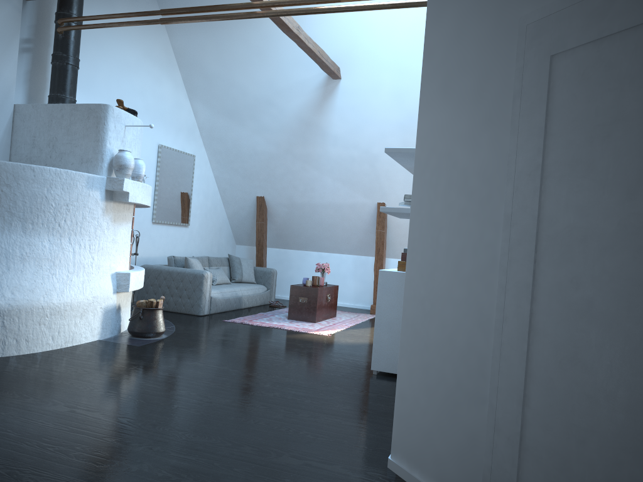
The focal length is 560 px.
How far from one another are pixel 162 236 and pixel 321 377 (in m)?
4.91

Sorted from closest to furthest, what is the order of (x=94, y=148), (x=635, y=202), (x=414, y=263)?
(x=635, y=202), (x=414, y=263), (x=94, y=148)

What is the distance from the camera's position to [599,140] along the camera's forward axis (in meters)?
1.84

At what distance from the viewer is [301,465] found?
2.77m

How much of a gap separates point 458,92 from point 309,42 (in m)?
4.65

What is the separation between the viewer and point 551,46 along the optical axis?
2061 mm

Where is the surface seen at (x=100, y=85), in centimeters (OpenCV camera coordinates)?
(-286, -202, 722)

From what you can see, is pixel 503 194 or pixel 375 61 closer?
pixel 503 194

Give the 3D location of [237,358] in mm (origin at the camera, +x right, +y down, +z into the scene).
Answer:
(-775, 1074, 5108)

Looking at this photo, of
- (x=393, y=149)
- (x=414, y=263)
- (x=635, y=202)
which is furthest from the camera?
(x=393, y=149)

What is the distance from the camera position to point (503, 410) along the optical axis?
2136 mm

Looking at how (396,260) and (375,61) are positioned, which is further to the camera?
(396,260)

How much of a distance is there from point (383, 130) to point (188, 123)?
3.21m

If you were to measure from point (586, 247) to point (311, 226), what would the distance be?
8.23 meters

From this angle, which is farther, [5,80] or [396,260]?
[396,260]

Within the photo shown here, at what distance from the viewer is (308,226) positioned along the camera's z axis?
10.0 m

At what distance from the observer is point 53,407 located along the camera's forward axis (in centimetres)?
334

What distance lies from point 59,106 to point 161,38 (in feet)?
10.4

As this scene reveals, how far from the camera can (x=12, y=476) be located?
240 cm

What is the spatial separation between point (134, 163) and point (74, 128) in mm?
657

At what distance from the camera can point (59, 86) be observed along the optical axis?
19.9 feet

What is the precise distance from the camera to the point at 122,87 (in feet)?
25.0

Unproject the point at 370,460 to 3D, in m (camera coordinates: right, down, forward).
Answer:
(0.25, 1.15, 2.91)
